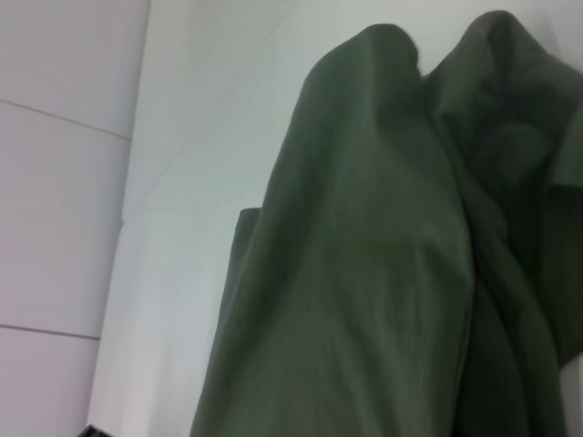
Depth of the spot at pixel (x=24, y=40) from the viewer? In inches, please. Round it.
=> 40
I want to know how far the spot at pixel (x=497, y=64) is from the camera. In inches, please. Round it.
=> 9
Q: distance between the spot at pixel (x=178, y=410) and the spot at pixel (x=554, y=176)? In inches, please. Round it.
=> 17
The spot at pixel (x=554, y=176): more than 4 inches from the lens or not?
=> yes
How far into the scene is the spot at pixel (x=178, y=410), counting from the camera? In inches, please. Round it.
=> 21
